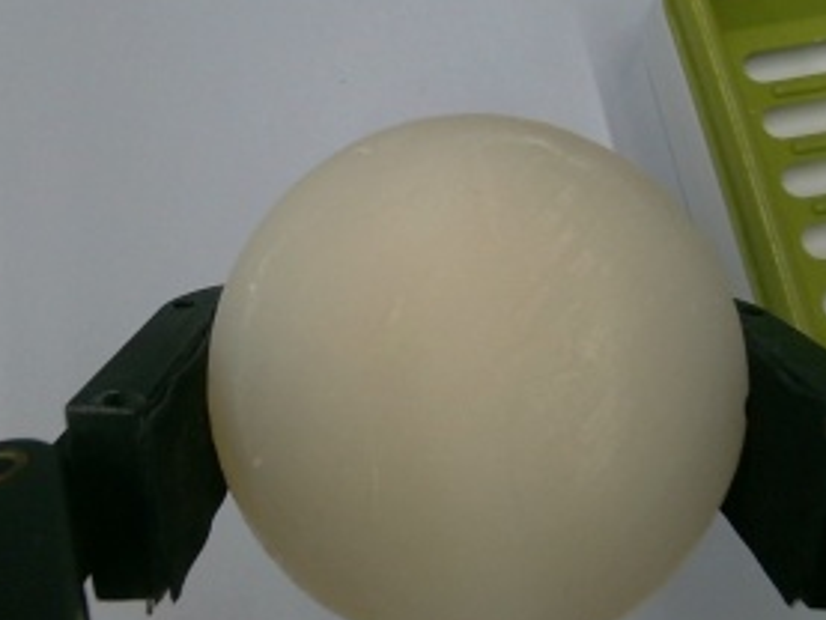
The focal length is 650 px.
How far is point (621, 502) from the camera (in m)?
0.07
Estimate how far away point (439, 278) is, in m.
0.07
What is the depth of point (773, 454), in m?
0.07
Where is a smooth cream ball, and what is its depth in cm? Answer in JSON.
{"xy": [478, 388], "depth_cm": 6.8}
